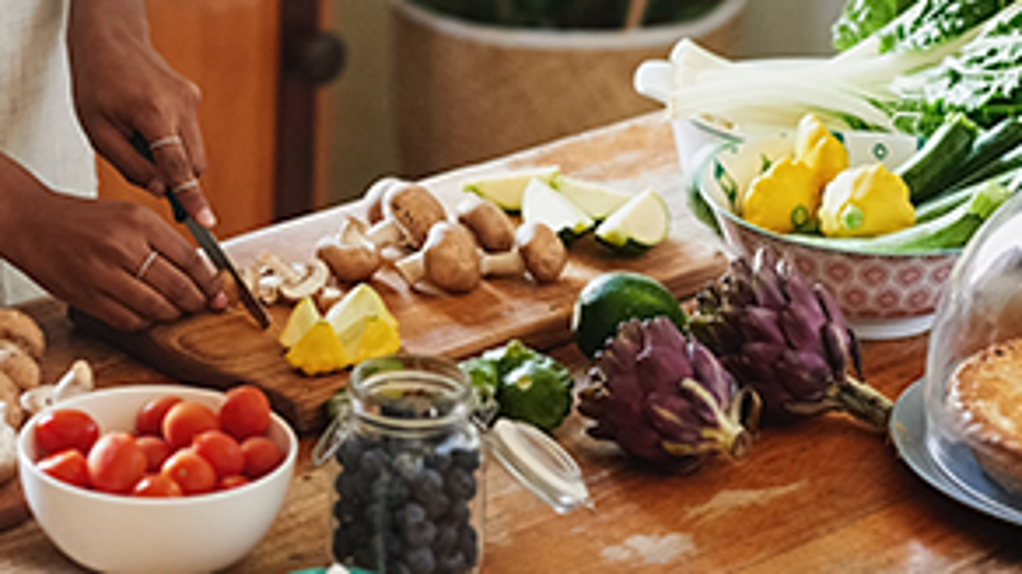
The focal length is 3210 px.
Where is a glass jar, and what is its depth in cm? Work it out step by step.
Position in the image: (425, 470)
Opposite edges: (316, 460), (575, 467)
Apparent size = √((575 - 316)² + (467 - 460)²) = 259 px
Real size ≈ 14.4 cm
Distance = focal length × real size / apparent size = 3210 × 14.4 / 259 = 178.5 cm
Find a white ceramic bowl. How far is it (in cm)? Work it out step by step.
Position in the image: (155, 519)
Opposite edges: (26, 495), (278, 516)
Apparent size = √((278 - 26)² + (516 - 495)²) = 253 px
Real size ≈ 13.9 cm
Distance = focal length × real size / apparent size = 3210 × 13.9 / 253 = 176.4 cm
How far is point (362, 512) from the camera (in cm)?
179.2
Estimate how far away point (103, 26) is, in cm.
232.2
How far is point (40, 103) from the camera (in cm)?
243.0
